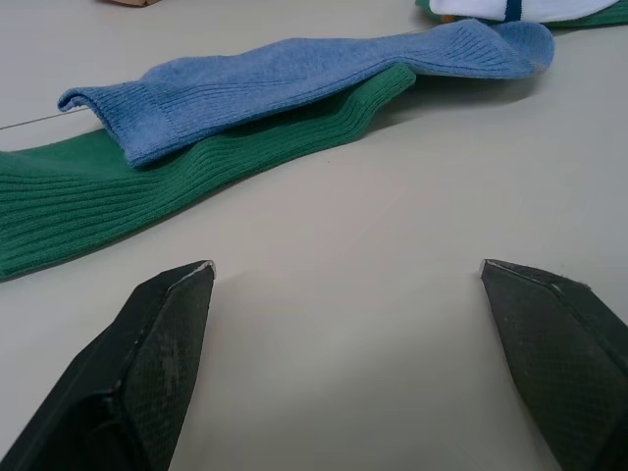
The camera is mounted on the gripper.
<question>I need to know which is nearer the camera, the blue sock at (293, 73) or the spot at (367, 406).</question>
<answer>The spot at (367, 406) is the nearer one.</answer>
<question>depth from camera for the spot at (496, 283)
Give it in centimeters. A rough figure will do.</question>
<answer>The camera is 9 cm from the spot at (496, 283).</answer>
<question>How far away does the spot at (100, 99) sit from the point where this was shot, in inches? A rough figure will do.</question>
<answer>It's 6 in away.</answer>
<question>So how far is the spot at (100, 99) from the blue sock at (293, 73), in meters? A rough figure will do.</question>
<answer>It comes to 0.08 m.</answer>
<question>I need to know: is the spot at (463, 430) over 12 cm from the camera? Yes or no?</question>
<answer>No</answer>
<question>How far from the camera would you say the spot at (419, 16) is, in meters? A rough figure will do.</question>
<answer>0.25 m.</answer>
